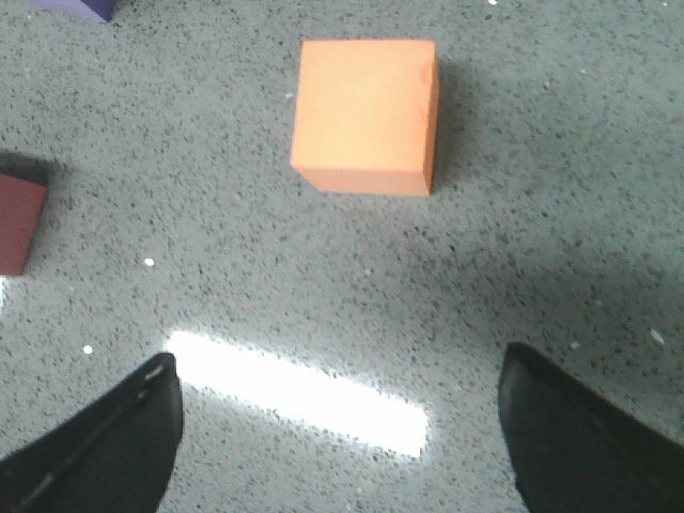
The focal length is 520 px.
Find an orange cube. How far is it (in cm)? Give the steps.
Position in the image: (369, 91)
Edges: (361, 192), (370, 40)
Apparent size = sqrt((370 - 361)^2 + (192 - 40)^2) = 152 px
True size ≈ 7.4 cm
Distance = focal length * true size / apparent size = 520 * 7.4 / 152 = 25.3 cm
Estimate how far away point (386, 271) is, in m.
0.287
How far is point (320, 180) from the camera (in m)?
0.266
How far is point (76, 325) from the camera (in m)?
0.318
